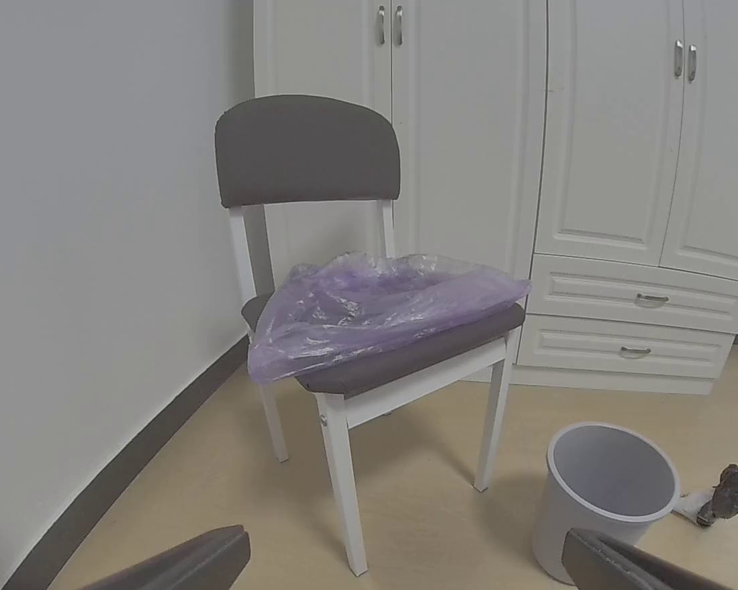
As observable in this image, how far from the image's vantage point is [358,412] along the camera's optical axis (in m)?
0.405

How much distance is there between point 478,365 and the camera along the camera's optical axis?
0.525 meters

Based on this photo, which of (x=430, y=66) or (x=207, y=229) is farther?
(x=207, y=229)

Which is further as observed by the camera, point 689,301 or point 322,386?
point 689,301

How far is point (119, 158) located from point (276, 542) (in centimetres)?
95.9

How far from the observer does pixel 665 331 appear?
0.874m

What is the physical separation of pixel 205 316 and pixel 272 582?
85.0 centimetres

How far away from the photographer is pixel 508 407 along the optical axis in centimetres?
96.0

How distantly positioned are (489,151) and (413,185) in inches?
8.74

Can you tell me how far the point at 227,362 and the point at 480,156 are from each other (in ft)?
3.485

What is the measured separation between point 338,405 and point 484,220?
0.733 m

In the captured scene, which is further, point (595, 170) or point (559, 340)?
point (559, 340)

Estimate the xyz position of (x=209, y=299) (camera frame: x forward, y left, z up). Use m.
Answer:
(1.131, 0.537, -0.003)

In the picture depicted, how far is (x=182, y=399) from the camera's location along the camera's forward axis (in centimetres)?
96.3

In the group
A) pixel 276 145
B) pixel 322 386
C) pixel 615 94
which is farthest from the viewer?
pixel 615 94

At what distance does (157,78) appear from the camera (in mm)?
843

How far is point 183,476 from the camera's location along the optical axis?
29.39 inches

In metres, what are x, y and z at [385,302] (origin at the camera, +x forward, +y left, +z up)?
(0.425, -0.020, -0.009)

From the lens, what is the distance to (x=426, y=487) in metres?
0.693

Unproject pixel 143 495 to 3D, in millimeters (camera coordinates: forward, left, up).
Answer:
(681, 571, -462)

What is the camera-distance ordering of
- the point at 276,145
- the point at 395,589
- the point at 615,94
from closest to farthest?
the point at 395,589 → the point at 276,145 → the point at 615,94

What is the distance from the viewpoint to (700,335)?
839 mm

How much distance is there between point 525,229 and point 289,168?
63.6 cm
